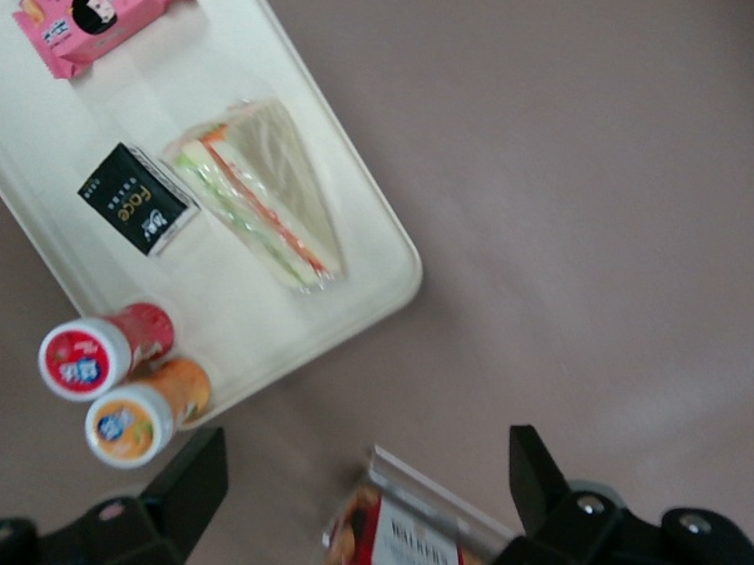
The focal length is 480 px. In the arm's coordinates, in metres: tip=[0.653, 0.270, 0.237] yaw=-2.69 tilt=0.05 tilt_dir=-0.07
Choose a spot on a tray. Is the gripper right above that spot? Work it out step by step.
Tray: at (378, 285)
Spot straight below the gripper: (406, 300)
Error right in the image ≈ -0.022 m
Error up in the image ≈ 0.013 m
Image right, in the arm's axes = (cos(yaw), sin(yaw)) = (cos(-2.69), sin(-2.69)) = (-0.900, -0.436)
Image up, in the arm's axes = (-sin(yaw), cos(yaw)) = (0.436, -0.900)
Move = error right × image right + error up × image up = -0.022 × (-0.900, -0.436) + 0.013 × (0.436, -0.900) = (0.025, -0.002) m
New position = tip + move = (0.653, 0.270) + (0.025, -0.002) = (0.678, 0.268) m
Distance to move = √(0.025² + (-0.002)²) = 0.025 m
Lined up (within 0.02 m)? 0.025 ≥ 0.02, so no
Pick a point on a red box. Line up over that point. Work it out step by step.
Red box: at (397, 534)
Spot straight below the gripper: (406, 300)
Error right in the image ≈ -0.008 m
Error up in the image ≈ -0.165 m
Image right, in the arm's axes = (cos(yaw), sin(yaw)) = (cos(-2.69), sin(-2.69)) = (-0.900, -0.436)
Image up, in the arm's axes = (-sin(yaw), cos(yaw)) = (0.436, -0.900)
Move = error right × image right + error up × image up = -0.008 × (-0.900, -0.436) + (-0.165) × (0.436, -0.900) = (-0.065, 0.152) m
New position = tip + move = (0.653, 0.270) + (-0.065, 0.152) = (0.588, 0.422) m
Distance to move = √((-0.065)² + 0.152²) = 0.165 m
Lined up before moving (within 0.02 m)? 0.165 ≥ 0.02, so no
